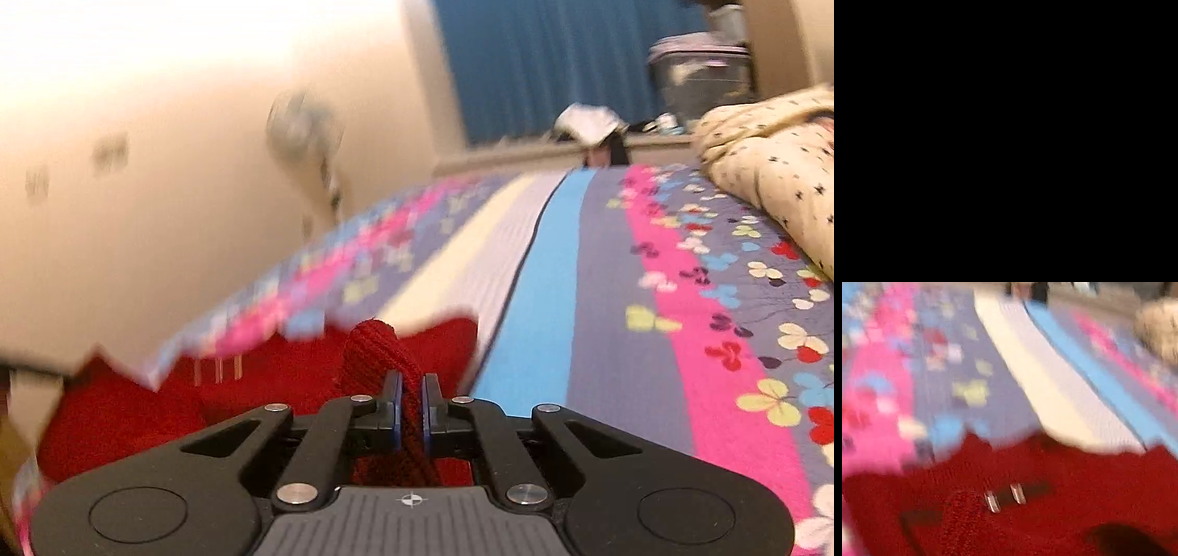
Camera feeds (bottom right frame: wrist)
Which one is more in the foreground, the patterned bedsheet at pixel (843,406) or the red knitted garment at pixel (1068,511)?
the red knitted garment
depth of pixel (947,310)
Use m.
~1.161 metres
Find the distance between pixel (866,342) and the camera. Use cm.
~75.8 centimetres
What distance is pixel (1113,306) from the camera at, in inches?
~86.0 inches
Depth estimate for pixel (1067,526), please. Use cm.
~34.8 centimetres
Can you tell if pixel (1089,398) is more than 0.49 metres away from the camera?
yes
